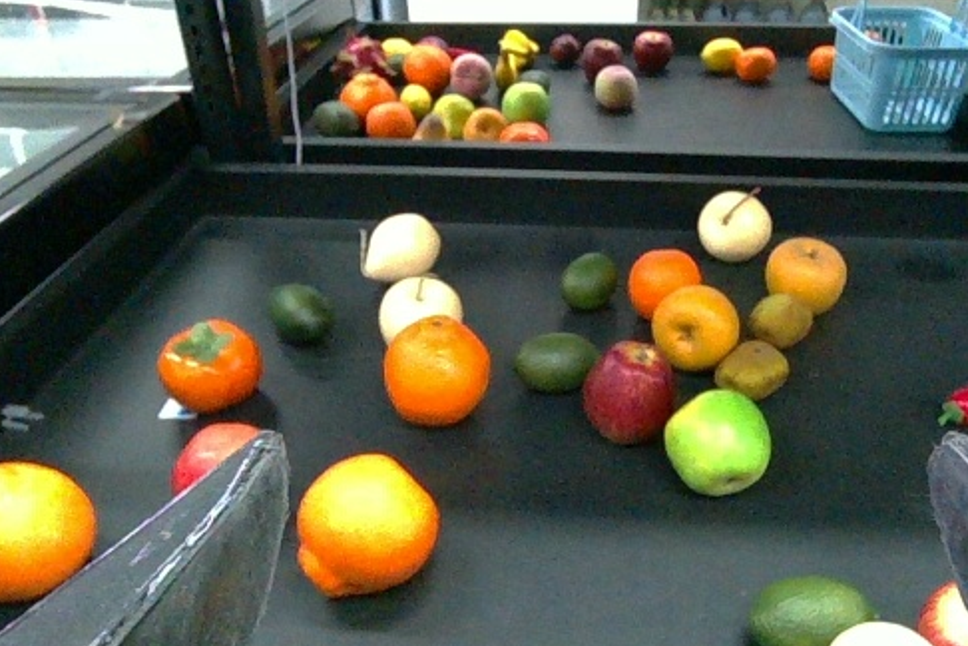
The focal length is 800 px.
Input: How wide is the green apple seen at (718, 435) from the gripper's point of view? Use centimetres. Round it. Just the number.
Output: 8
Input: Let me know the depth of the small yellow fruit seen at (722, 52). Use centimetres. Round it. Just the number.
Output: 174
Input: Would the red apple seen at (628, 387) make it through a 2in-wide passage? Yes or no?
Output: no
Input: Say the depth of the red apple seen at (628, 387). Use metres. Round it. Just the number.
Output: 0.68
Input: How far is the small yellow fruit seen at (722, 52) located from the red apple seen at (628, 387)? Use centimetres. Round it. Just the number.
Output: 126
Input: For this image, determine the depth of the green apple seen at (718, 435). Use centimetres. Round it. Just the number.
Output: 62
